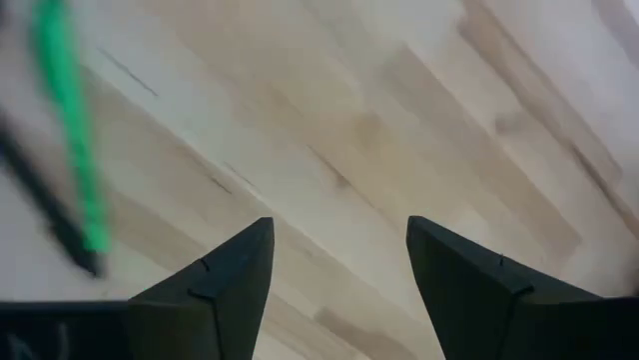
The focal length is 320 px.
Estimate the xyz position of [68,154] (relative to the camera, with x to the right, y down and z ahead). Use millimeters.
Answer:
(-142, -15, 182)

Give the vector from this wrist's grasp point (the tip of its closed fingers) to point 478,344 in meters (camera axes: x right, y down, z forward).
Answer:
(0.024, 0.017, -0.040)

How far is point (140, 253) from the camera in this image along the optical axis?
0.656ft

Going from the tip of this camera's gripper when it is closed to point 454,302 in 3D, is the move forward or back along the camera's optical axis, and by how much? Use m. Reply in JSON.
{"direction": "back", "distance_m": 0.031}

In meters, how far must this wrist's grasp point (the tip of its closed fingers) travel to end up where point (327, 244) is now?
0.116

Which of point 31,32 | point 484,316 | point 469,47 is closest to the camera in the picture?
point 484,316

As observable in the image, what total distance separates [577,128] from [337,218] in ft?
0.634

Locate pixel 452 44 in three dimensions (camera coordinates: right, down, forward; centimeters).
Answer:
(8.8, -8.9, 21.0)

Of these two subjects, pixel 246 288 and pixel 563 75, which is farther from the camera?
pixel 563 75

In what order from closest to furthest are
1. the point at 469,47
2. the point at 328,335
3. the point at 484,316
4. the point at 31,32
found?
the point at 484,316 < the point at 31,32 < the point at 469,47 < the point at 328,335

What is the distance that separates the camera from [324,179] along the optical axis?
0.697ft

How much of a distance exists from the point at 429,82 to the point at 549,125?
0.334 feet

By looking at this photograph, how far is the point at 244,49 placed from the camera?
7.43 inches

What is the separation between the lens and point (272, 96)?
0.645 ft

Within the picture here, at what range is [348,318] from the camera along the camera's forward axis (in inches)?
9.35

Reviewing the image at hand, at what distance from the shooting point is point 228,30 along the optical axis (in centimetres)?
18.5

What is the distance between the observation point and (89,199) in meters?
0.188

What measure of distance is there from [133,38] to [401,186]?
0.185 meters

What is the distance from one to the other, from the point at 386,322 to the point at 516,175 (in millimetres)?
146

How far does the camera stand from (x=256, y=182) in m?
0.205

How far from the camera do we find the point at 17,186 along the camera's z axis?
180 mm

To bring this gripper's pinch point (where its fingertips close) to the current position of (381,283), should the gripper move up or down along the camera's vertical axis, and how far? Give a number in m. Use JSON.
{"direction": "down", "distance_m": 0.056}

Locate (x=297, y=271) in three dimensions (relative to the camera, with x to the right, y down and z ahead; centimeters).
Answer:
(-1.5, 6.2, 22.2)

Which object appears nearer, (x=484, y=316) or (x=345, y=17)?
(x=484, y=316)

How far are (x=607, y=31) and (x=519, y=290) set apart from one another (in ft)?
0.882

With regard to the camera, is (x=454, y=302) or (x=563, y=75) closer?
(x=454, y=302)

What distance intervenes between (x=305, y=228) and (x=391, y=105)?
0.099 meters
